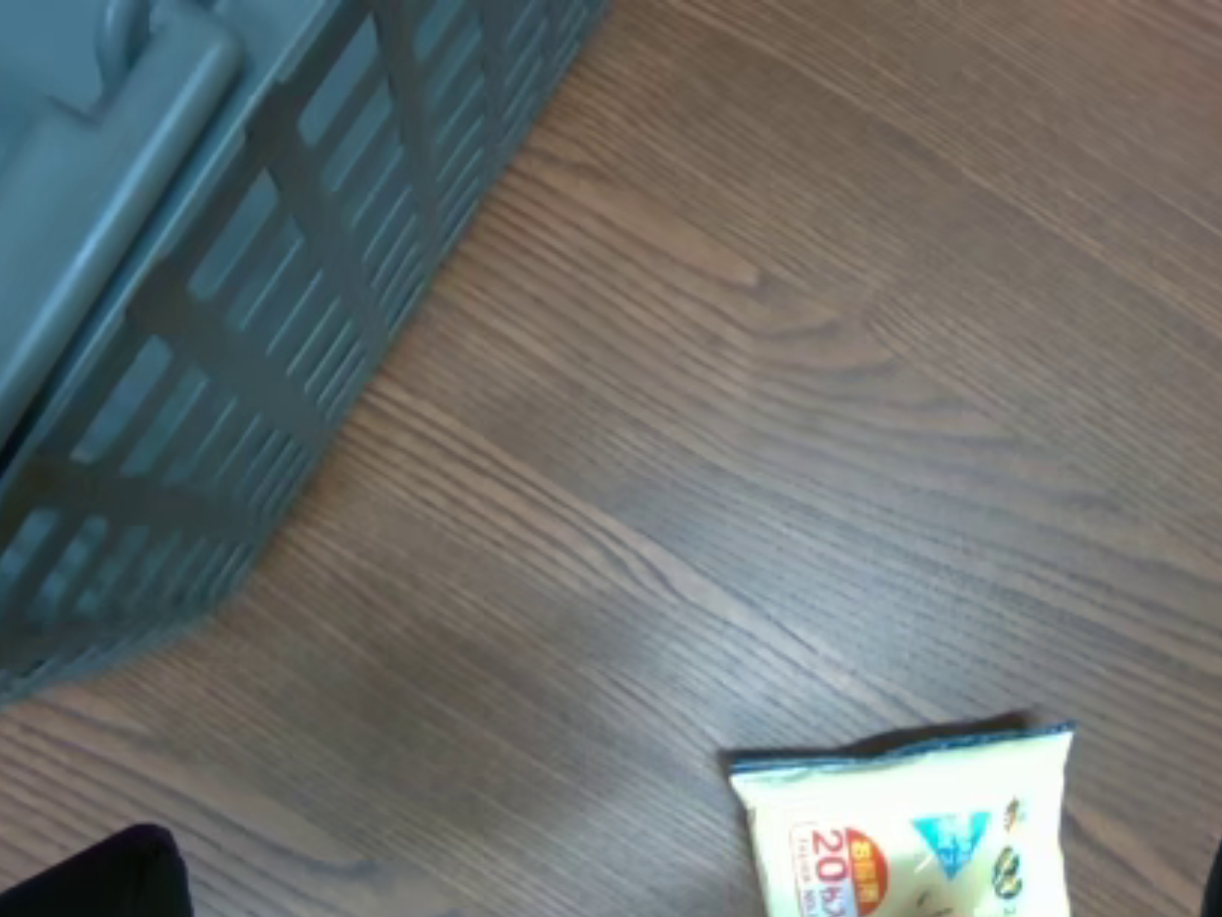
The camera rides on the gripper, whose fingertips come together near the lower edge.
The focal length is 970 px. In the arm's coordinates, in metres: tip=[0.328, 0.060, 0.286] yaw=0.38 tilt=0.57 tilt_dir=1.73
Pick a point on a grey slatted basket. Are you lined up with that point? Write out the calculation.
Grey slatted basket: pixel (49, 359)
Going straight down, the gripper lands at: (567, 700)
Gap right in the picture ≈ -0.082 m
Gap up in the picture ≈ 0.062 m
Picture right, in the arm's axes = (cos(yaw), sin(yaw)) = (cos(0.38), sin(0.38)) = (0.929, 0.371)
Picture up, in the arm's axes = (-sin(yaw), cos(yaw)) = (-0.371, 0.929)
Move = gap right × picture right + gap up × picture up = -0.082 × (0.929, 0.371) + 0.062 × (-0.371, 0.929) = (-0.099, 0.027) m
Target = tip + move = (0.328, 0.060) + (-0.099, 0.027) = (0.229, 0.087) m
Length of the move = √((-0.099)² + 0.027²) = 0.103 m
Lined up (within 0.02 m)? 0.103 ≥ 0.02, so no
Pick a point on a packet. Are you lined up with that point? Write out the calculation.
Packet: pixel (909, 867)
Going straight down, the gripper lands at: (567, 700)
Gap right in the picture ≈ 0.137 m
Gap up in the picture ≈ -0.066 m
Picture right, in the arm's axes = (cos(yaw), sin(yaw)) = (cos(0.38), sin(0.38)) = (0.929, 0.371)
Picture up, in the arm's axes = (-sin(yaw), cos(yaw)) = (-0.371, 0.929)
Move = gap right × picture right + gap up × picture up = 0.137 × (0.929, 0.371) + (-0.066) × (-0.371, 0.929) = (0.152, -0.010) m
Target = tip + move = (0.328, 0.060) + (0.152, -0.010) = (0.480, 0.050) m
Length of the move = √(0.152² + (-0.010)²) = 0.152 m
Lined up (within 0.02 m)? 0.152 ≥ 0.02, so no
